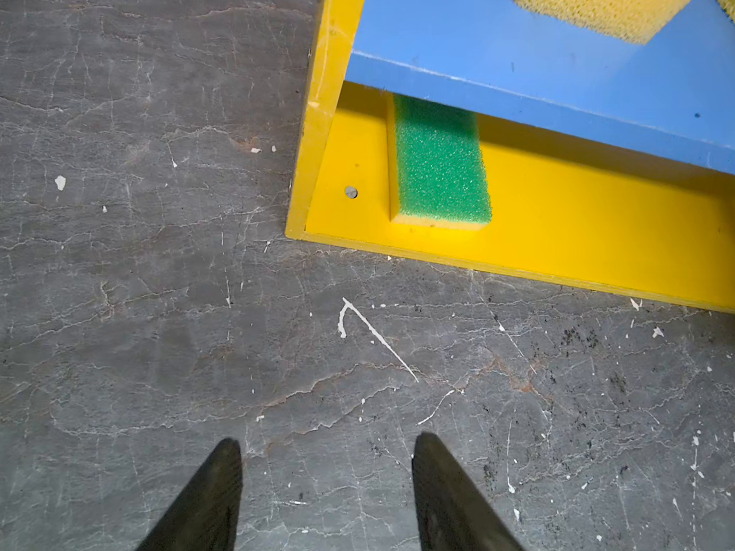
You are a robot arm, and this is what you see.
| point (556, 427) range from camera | 260 mm. |
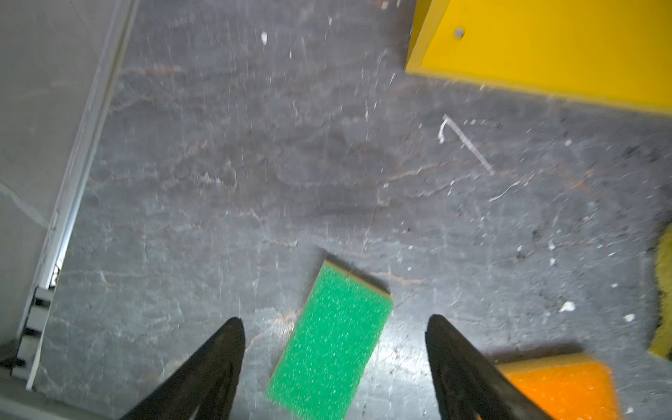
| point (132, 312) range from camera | 230 mm. |
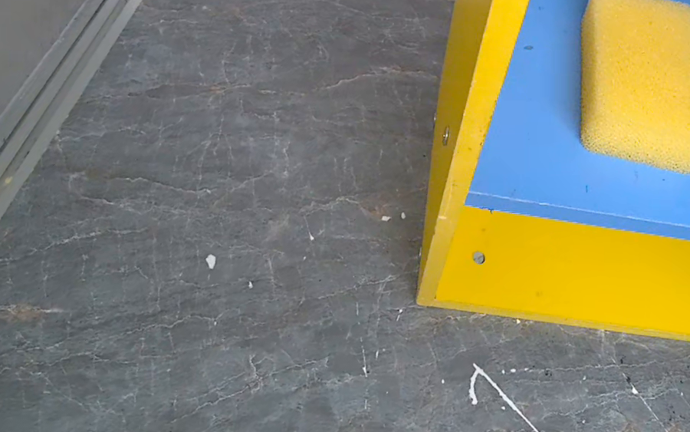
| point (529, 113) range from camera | 280 mm. |
